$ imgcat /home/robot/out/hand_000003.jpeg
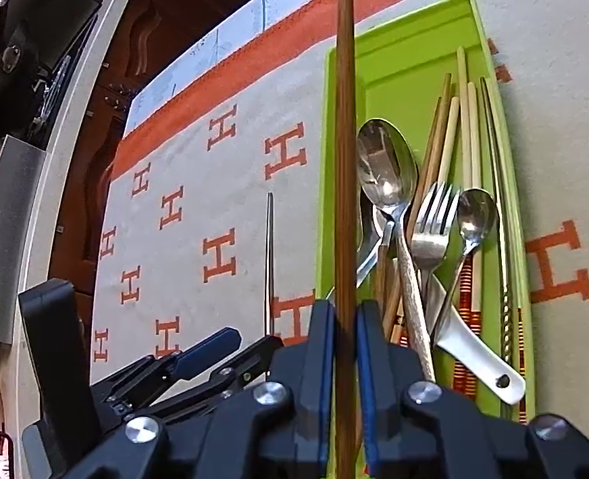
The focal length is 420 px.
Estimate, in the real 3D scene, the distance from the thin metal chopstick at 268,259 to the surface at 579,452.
29.0cm.
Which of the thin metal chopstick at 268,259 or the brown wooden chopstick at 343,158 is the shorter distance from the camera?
The brown wooden chopstick.
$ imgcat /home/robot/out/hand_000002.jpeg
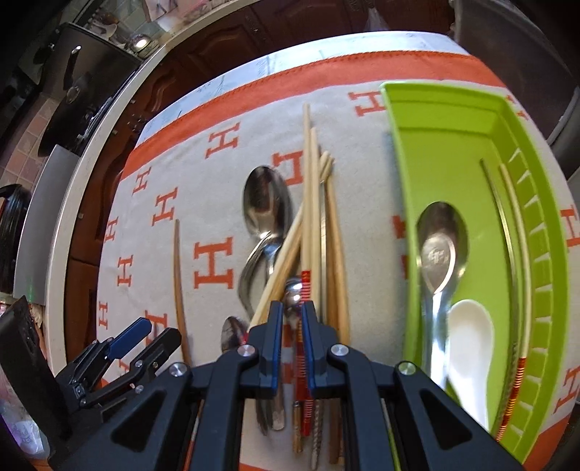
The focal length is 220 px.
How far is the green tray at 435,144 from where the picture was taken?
13.9cm.
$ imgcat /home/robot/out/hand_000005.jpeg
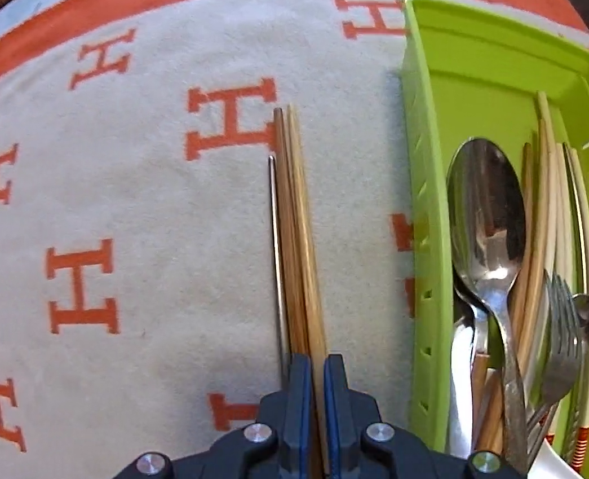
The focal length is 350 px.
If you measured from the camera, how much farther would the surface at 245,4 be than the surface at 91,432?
5.1cm.
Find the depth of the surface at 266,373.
13.4cm.
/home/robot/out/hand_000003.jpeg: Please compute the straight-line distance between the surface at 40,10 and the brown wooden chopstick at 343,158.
114.7cm.
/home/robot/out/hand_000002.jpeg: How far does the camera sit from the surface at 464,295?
11.0cm.
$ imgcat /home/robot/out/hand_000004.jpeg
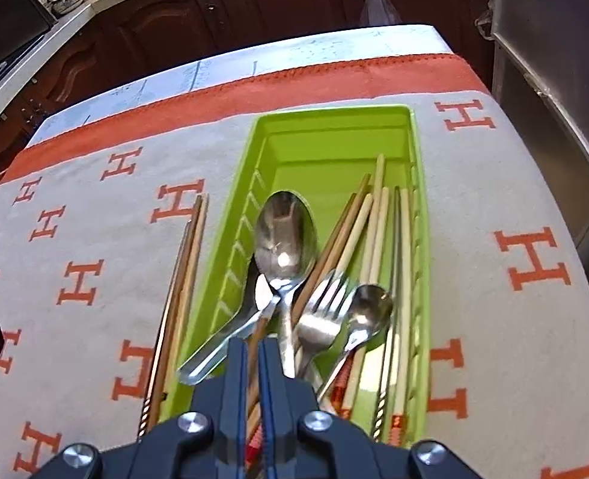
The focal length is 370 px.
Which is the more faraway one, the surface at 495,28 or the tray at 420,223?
The surface at 495,28.
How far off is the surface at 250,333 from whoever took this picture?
20.0cm.
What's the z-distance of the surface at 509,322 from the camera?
18.8cm.
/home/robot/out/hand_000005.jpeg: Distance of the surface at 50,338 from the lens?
14.2cm.
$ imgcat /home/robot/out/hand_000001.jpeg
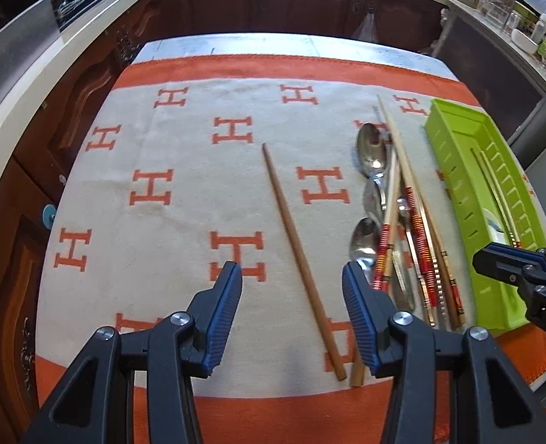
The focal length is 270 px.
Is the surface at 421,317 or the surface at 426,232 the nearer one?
The surface at 421,317.
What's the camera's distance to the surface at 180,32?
77.1cm.
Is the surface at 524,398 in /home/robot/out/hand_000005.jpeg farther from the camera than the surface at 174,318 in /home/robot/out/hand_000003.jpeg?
No.
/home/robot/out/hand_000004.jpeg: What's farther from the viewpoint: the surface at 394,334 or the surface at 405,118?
The surface at 405,118.
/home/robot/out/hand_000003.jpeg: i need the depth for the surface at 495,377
16.7cm.
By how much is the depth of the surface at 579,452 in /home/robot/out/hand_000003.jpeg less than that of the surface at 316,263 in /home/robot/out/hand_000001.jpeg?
17.1cm.
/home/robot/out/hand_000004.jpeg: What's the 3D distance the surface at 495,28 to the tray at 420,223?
93.4cm.
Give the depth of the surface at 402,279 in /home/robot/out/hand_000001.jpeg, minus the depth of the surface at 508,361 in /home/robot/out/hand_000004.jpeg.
4.2cm.
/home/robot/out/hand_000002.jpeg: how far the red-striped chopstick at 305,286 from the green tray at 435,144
15.5cm.
